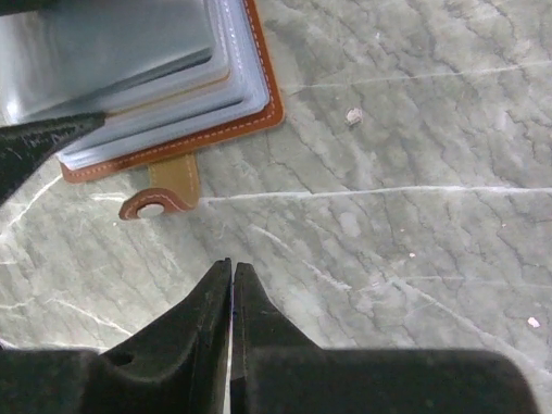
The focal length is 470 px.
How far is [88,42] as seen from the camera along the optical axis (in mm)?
163

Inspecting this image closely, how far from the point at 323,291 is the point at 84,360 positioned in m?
0.165

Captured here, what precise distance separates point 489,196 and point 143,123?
126mm

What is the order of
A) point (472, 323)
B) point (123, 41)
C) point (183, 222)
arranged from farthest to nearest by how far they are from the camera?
point (183, 222), point (472, 323), point (123, 41)

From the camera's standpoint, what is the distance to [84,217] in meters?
0.215

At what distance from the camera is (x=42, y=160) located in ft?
0.423

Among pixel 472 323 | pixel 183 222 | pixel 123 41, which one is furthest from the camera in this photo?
pixel 183 222

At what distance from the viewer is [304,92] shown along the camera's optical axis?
0.575 feet

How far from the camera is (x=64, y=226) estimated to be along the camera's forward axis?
0.719ft

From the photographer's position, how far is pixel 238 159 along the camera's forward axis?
188mm

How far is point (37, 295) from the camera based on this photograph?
0.234 m

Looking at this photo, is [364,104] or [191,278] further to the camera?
[191,278]

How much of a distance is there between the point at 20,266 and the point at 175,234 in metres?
0.093

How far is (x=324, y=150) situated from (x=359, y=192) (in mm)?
21

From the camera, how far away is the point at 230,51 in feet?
0.513

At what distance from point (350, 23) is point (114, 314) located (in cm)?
16.6

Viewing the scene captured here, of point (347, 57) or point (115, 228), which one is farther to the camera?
point (115, 228)

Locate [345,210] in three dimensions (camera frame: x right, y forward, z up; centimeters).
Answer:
(2.6, 18.2, -0.1)

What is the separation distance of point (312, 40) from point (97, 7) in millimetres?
77

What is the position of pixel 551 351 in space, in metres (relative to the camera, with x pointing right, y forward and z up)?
(0.099, 0.175, -0.052)

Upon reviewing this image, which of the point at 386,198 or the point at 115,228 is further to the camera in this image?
the point at 115,228

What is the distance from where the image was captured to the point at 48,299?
233 mm

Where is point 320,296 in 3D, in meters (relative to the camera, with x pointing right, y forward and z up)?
(0.018, 0.193, -0.036)
